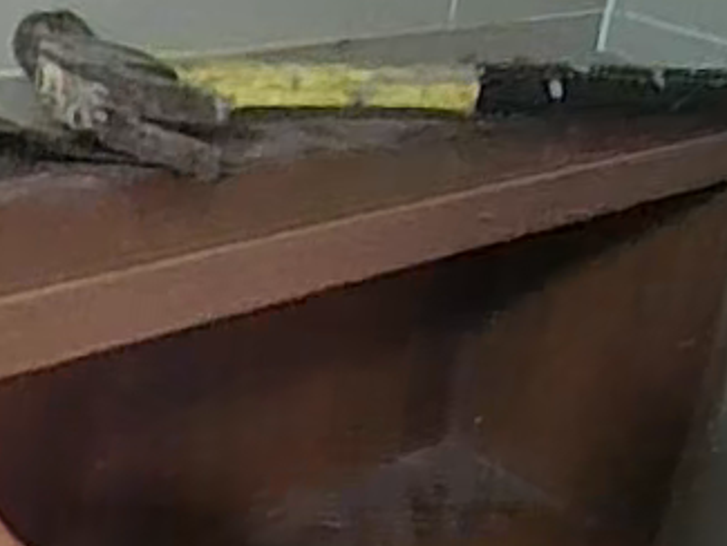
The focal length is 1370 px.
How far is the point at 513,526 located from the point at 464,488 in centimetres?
2.6

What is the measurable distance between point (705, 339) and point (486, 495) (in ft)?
0.381

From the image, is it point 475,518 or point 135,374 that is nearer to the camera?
point 135,374

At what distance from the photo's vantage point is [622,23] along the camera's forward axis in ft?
2.307

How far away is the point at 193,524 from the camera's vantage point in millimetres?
550

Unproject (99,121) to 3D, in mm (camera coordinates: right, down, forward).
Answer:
(-75, -43, 382)

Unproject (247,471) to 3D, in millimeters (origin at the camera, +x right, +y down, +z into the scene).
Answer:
(-48, 81, 564)

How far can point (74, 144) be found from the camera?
1.250 feet

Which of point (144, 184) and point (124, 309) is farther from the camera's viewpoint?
point (144, 184)

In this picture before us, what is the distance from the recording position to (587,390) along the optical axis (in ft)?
1.936

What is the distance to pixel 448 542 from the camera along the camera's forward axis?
60.2 cm

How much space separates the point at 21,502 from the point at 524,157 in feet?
0.756

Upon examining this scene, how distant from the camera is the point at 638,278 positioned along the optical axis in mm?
572

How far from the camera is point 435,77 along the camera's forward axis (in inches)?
17.70

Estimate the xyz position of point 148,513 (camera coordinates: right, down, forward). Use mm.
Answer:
(-85, 95, 541)

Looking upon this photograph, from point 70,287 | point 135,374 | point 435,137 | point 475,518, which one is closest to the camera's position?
point 70,287

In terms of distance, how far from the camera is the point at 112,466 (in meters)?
0.535

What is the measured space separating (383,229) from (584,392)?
24.1 centimetres

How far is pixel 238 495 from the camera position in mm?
561

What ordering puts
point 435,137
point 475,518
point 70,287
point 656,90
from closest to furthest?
point 70,287 < point 435,137 < point 656,90 < point 475,518

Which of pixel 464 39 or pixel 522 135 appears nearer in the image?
pixel 522 135
